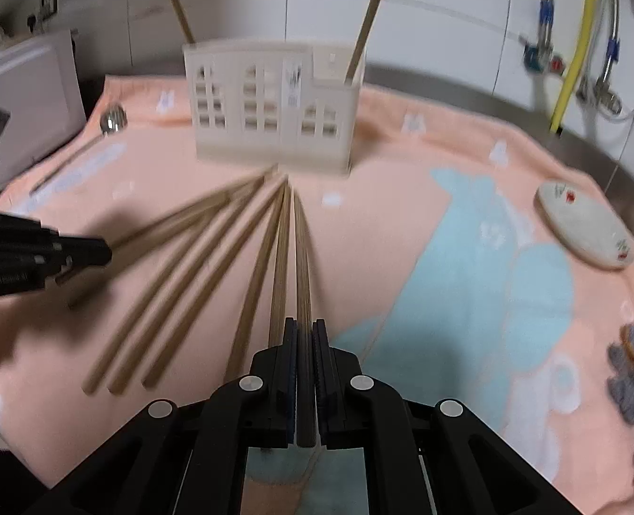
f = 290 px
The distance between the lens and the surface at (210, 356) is six inches.
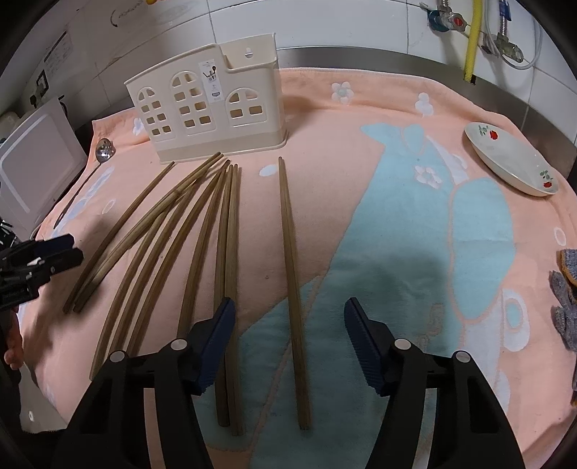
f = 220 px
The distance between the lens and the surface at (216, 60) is seven inches.
